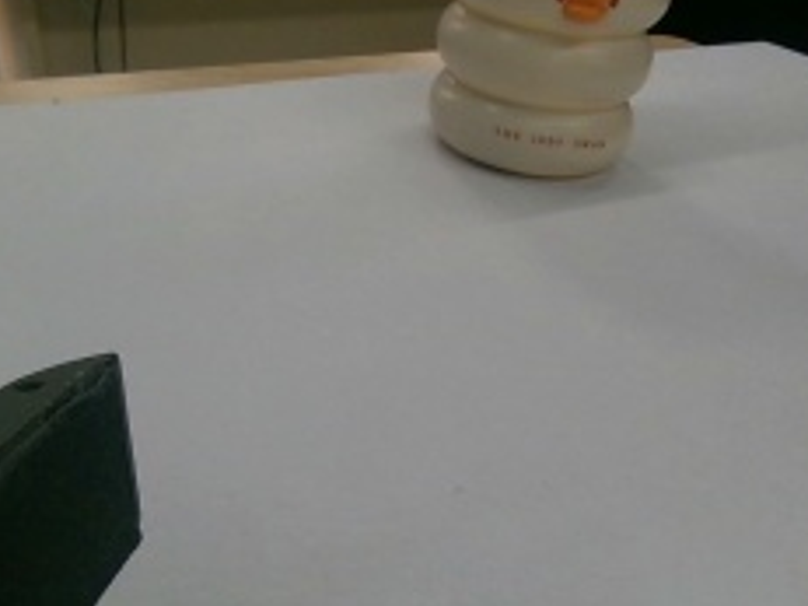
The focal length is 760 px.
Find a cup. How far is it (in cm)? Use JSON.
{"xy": [550, 64], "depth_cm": 32.7}
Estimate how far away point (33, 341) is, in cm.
22.3
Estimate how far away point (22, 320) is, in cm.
23.1
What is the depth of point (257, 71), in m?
0.495
